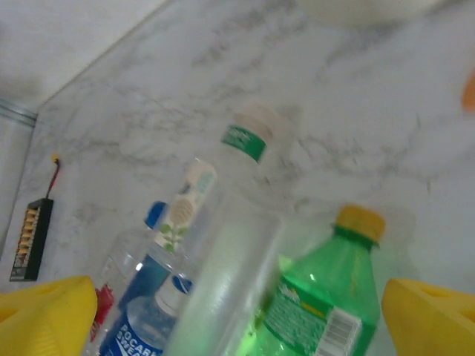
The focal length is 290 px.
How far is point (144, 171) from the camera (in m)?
0.39
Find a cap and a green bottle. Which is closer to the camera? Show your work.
Cap: pixel (358, 219), depth ≈ 18.2 cm
Green bottle: pixel (322, 313), depth ≈ 15.8 cm
Comparison: 15.8 < 18.2
Closer to the camera: green bottle
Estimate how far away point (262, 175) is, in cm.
27.5
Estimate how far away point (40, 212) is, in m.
0.52
